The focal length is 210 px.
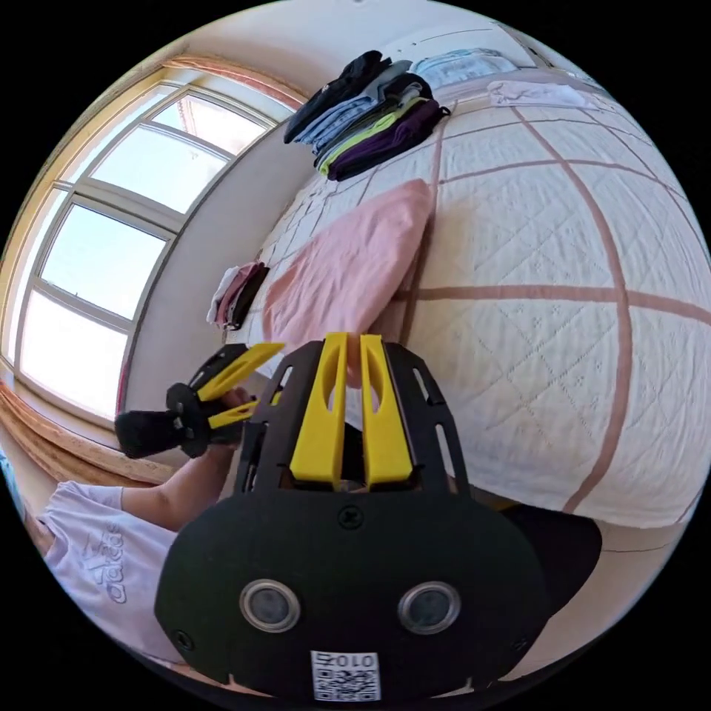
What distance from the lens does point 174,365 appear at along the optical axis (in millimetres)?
877

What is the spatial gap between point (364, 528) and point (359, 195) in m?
0.51

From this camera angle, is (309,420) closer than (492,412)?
Yes

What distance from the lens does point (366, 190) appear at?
346 mm

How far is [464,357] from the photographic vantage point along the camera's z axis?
0.466 ft

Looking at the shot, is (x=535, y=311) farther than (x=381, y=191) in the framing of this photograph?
No

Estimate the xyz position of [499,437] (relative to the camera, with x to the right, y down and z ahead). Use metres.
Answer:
(0.097, 0.050, 0.115)

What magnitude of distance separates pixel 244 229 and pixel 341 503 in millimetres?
1406

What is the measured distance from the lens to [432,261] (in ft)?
0.59

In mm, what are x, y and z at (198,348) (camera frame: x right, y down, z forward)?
(-859, -79, 951)

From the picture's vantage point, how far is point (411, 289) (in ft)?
0.62

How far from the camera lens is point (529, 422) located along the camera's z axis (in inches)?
3.98

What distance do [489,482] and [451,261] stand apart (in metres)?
0.19

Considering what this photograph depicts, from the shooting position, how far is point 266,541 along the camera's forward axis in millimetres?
38

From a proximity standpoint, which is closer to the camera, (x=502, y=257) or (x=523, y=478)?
(x=523, y=478)

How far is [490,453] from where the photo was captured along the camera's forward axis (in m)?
0.12

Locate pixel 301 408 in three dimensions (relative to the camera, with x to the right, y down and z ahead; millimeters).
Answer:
(-21, 18, 78)

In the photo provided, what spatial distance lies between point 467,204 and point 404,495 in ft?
0.85

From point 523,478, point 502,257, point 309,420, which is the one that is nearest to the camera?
point 309,420

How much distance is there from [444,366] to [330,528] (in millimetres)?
139

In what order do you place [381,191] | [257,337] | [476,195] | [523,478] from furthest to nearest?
[257,337] > [381,191] > [476,195] > [523,478]

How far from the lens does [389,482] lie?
60 mm

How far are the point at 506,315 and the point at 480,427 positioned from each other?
8.2 cm
